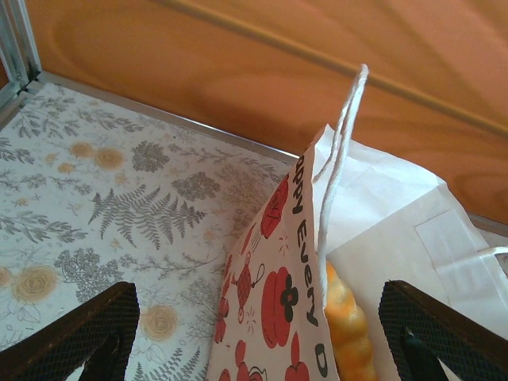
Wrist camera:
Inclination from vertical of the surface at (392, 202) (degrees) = 1 degree
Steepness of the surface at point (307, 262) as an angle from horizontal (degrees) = 82 degrees
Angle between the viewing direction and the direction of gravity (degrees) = 39 degrees
